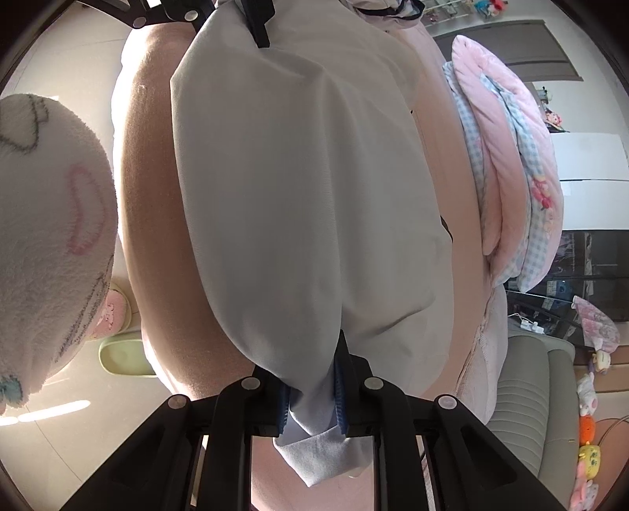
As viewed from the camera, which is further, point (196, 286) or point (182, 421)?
point (196, 286)

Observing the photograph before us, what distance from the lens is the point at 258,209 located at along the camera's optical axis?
0.264ft

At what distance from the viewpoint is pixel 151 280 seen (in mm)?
85

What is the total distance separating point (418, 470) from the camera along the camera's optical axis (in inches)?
1.57

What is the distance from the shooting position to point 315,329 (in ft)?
0.29

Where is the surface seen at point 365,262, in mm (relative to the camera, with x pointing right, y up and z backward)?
(25, 5, -114)

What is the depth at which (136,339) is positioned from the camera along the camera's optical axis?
0.37 m

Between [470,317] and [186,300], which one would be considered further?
[470,317]

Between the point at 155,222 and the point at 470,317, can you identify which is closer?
the point at 155,222

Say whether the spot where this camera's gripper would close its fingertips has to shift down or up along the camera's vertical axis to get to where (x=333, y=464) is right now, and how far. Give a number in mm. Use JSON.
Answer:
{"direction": "down", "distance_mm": 49}

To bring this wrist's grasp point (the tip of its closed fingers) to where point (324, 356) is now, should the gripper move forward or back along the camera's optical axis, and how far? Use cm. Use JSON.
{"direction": "back", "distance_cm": 4.1}

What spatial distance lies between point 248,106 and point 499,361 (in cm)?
111.8

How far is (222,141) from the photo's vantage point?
72 mm

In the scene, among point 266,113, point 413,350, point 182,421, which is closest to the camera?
point 182,421

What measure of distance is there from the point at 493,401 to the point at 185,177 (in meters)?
1.01

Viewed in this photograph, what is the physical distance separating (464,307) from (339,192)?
1.496 ft

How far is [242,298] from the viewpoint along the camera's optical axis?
81mm

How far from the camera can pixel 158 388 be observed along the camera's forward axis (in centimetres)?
38.3

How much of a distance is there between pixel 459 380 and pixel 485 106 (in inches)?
32.69

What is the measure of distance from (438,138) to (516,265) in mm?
504

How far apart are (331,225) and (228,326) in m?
0.05

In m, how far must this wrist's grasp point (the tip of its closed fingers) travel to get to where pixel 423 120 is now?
0.39

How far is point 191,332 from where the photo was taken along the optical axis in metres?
0.09

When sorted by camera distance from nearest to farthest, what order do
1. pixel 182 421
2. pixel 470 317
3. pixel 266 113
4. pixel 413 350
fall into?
1. pixel 182 421
2. pixel 266 113
3. pixel 413 350
4. pixel 470 317

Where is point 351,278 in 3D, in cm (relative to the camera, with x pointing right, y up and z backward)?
(1.8, -0.2, -11.2)

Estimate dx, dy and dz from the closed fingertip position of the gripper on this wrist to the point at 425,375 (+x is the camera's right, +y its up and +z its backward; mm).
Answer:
(73, -31, -11)

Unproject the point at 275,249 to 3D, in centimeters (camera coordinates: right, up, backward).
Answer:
(-1.3, 0.8, -8.3)
